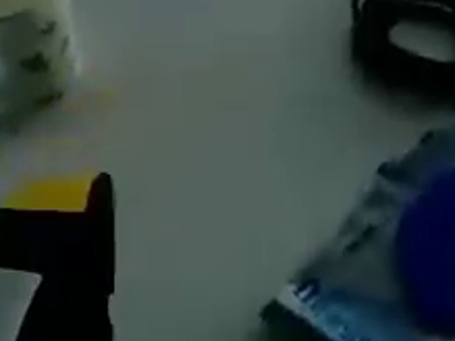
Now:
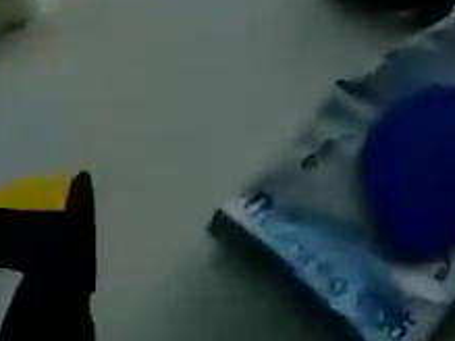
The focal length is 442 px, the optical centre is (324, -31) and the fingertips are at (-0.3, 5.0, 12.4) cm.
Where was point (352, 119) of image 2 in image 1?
[390, 203]
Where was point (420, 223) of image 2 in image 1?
[454, 299]
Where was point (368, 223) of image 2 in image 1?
[406, 301]
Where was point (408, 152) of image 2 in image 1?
[442, 232]
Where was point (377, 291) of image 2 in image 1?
out of view
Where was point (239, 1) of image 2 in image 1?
[274, 77]
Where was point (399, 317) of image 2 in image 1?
out of view
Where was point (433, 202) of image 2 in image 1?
out of view
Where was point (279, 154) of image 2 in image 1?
[325, 243]
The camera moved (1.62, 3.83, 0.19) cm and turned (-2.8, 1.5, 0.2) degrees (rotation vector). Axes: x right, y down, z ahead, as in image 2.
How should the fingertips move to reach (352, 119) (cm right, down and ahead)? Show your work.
Match in image 1: (390, 203)
Lens distortion: too large to triangulate
Depth ≈ 21.4 cm
Right of the camera ≈ 1.4 cm
Down from the camera ≈ 7.6 cm
Offset = (right, down, depth) − fingertips = (1.4, 7.6, 21.4) − (-0.3, 5.0, 12.4) = (1.7, 2.6, 9.0) cm
Between the fingers? no
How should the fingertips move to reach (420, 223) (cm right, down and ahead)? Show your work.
Match in image 1: (454, 299)
Lens distortion: too large to triangulate
Depth ≈ 17.6 cm
Right of the camera ≈ 4.5 cm
Down from the camera ≈ 11.7 cm
Offset = (right, down, depth) − fingertips = (4.5, 11.7, 17.6) − (-0.3, 5.0, 12.4) = (4.8, 6.7, 5.2) cm
Between the fingers? no
